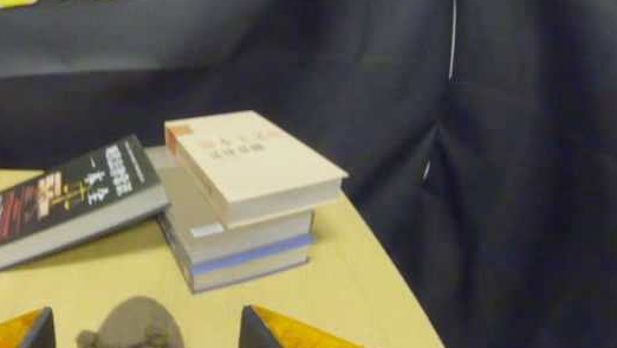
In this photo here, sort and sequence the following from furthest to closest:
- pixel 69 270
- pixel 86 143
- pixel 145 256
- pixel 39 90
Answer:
pixel 86 143 → pixel 39 90 → pixel 145 256 → pixel 69 270

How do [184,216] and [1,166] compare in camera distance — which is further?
[1,166]

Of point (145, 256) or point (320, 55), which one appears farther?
point (320, 55)

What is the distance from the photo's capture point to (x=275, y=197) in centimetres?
41.9

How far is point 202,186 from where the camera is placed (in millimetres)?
453

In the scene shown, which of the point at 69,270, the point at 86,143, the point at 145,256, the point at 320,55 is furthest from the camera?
the point at 320,55

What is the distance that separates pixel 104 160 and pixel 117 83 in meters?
0.295

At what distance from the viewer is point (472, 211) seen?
0.848 meters

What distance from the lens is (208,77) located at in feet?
2.459

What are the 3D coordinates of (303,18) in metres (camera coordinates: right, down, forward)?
(0.011, -0.374, 0.761)

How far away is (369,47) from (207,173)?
1.913 ft

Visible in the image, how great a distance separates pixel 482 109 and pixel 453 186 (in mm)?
225

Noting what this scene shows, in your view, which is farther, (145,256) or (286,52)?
(286,52)

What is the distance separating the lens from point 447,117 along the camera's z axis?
0.916 metres

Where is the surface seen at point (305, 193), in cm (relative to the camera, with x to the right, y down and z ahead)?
(-0.3, 2.5, 44.0)

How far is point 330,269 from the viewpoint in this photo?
493 mm

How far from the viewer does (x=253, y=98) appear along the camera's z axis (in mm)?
808

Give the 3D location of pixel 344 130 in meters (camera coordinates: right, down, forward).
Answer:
(0.089, -0.114, 0.909)

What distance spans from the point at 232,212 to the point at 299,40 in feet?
1.769

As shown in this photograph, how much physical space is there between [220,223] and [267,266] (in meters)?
0.093

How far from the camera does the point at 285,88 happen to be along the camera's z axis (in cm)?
82.1

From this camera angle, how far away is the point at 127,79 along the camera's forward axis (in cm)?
68.3

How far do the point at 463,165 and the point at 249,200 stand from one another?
653 millimetres
